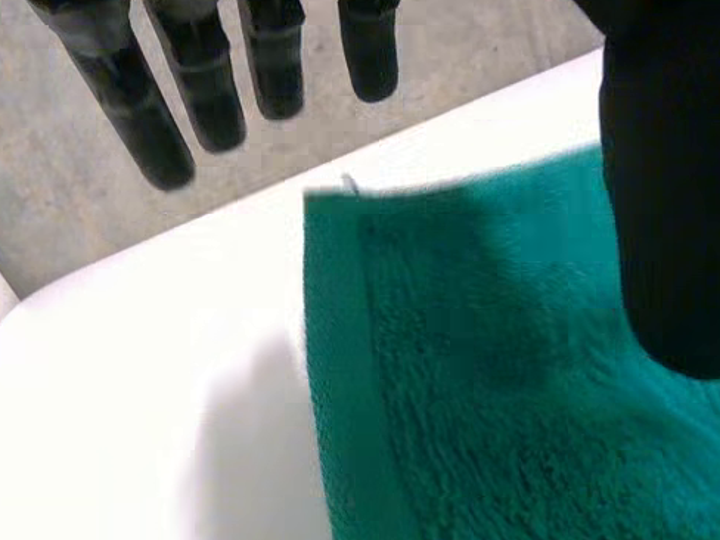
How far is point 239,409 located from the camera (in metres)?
0.232

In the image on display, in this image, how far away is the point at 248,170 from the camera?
0.569 m

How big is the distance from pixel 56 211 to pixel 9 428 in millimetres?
314

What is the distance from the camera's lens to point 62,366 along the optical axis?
34.3 centimetres

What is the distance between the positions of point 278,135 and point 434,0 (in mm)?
194

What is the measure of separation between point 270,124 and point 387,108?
114mm

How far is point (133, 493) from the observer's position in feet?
0.678

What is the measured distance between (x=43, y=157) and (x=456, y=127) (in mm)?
375

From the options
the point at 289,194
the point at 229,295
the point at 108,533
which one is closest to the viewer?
the point at 108,533

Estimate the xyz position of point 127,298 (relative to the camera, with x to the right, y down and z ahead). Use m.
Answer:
(-0.166, 0.021, 0.418)

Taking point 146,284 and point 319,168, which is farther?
point 319,168

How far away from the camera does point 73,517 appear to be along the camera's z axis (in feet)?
0.680

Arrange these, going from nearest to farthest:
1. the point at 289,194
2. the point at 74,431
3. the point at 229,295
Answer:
the point at 74,431 < the point at 229,295 < the point at 289,194

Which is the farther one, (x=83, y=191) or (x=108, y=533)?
(x=83, y=191)

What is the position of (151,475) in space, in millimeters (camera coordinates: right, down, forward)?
(-77, 76, 213)

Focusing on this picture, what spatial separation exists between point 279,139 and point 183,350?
311 millimetres

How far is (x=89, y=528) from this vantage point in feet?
0.650

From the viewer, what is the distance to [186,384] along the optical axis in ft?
0.877

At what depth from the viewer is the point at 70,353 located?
14.17 inches

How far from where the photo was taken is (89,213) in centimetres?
55.8

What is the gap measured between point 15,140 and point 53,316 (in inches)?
7.28

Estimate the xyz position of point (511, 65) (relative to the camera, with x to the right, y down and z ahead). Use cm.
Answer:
(15.1, -20.4, 57.9)

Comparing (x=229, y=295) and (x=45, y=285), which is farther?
(x=45, y=285)
